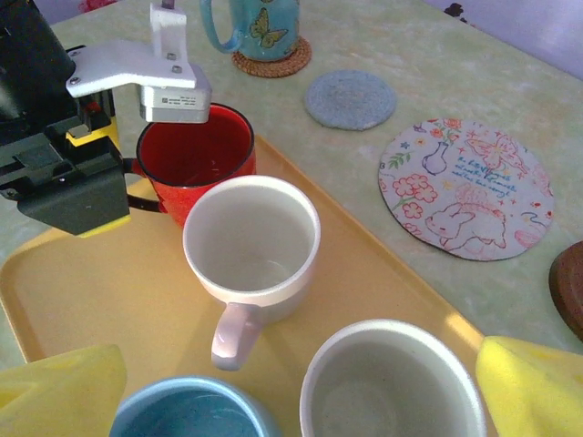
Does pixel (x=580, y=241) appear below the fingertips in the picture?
No.
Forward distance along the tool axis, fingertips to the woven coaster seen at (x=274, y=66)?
The woven coaster seen at (x=274, y=66) is 42.8 centimetres ahead.
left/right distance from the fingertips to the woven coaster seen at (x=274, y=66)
2.7 centimetres to the left or so.
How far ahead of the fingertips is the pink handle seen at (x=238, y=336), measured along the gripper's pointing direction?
Roughly 7.8 centimetres ahead of the tips.
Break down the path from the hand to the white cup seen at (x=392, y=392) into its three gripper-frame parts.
Move 6.4 centimetres to the right, 13.3 centimetres down and 9.7 centimetres forward.
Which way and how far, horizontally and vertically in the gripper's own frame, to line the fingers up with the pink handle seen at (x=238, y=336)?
Aligning the claw with the pink handle seen at (x=238, y=336) in the tool frame takes 3.2 centimetres to the left and 6.5 centimetres down.
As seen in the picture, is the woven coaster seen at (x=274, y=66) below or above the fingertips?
In the picture, the woven coaster seen at (x=274, y=66) is above the fingertips.
